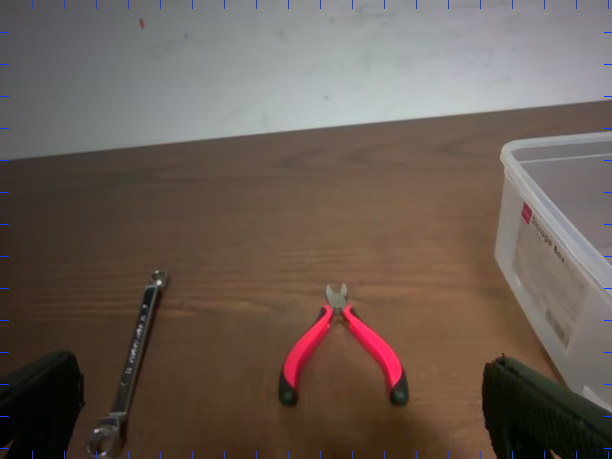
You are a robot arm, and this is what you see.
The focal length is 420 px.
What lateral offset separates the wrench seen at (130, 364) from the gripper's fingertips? 0.110 m left
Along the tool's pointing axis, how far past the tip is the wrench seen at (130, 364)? 0.154 m
